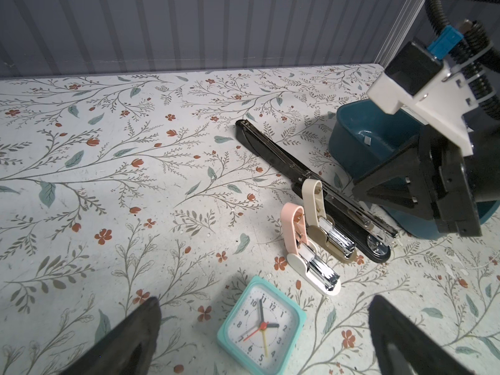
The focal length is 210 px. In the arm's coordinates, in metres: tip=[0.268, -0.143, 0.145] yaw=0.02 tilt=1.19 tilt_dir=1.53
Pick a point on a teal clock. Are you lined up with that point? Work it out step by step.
Teal clock: pixel (261, 328)
Going straight down, the gripper lands at: (242, 344)
Error right in the image ≈ 0.015 m
Error up in the image ≈ 0.011 m
Image right, in the arm's axes = (cos(yaw), sin(yaw)) = (cos(0.02), sin(0.02)) = (1.000, 0.020)
Image up, in the arm's axes = (-sin(yaw), cos(yaw)) = (-0.020, 1.000)
Move = error right × image right + error up × image up = 0.015 × (1.000, 0.020) + 0.011 × (-0.020, 1.000) = (0.015, 0.011) m
Goal = tip + move = (0.268, -0.143) + (0.015, 0.011) = (0.283, -0.132) m
Distance to move = √(0.015² + 0.011²) = 0.019 m
Lined up (within 0.02 m)? 0.019 < 0.02, so yes
